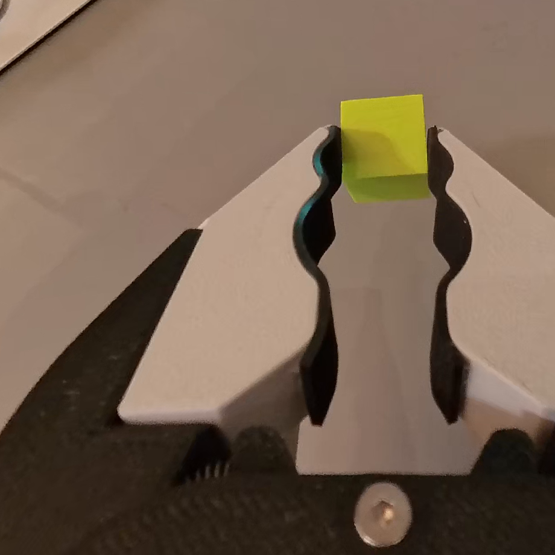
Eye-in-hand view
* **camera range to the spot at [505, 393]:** 2.6in.
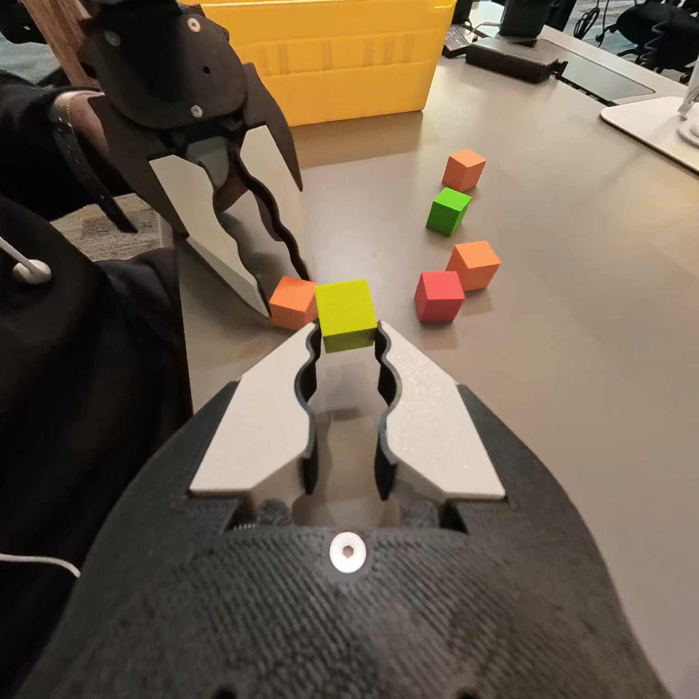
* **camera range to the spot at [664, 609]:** 5.2in.
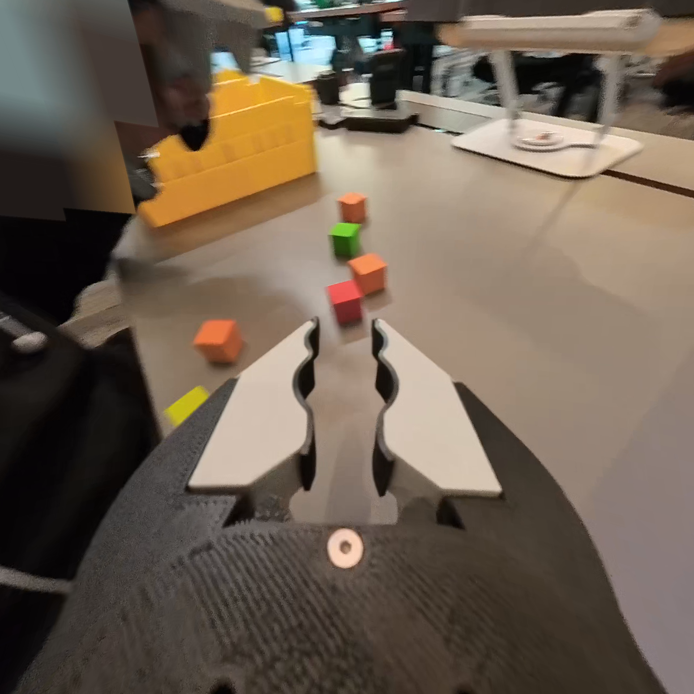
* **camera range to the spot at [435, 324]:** 9.8in.
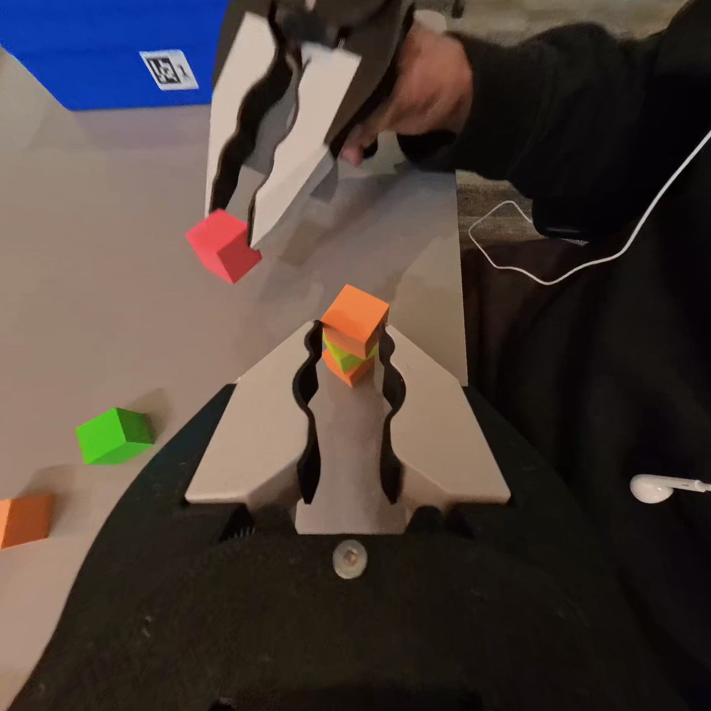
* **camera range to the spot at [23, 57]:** 10.9in.
